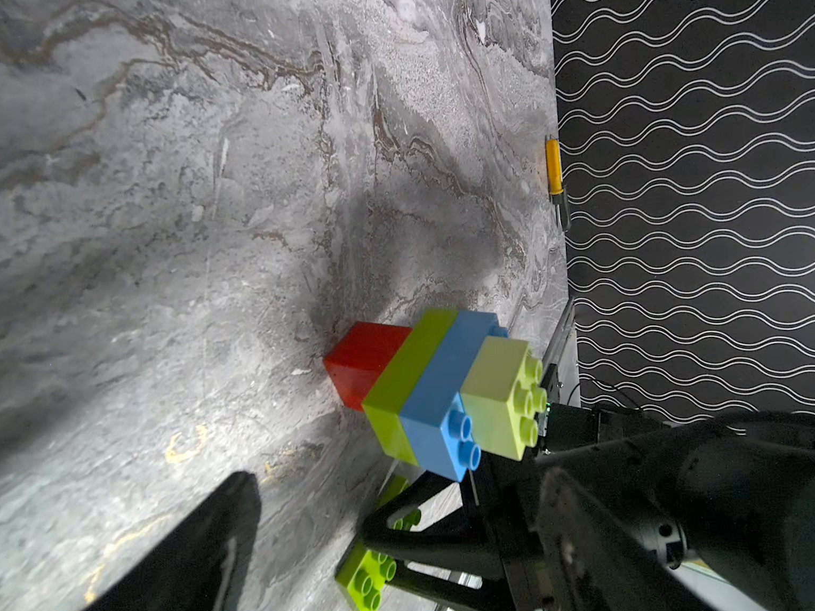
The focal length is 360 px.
Is the gripper currently to the right of the blue block at column 429, row 391, so that it must move left?
Answer: No.
Let me know the depth of the blue block at column 429, row 391. Answer in centimetres.
Answer: 14.6cm.
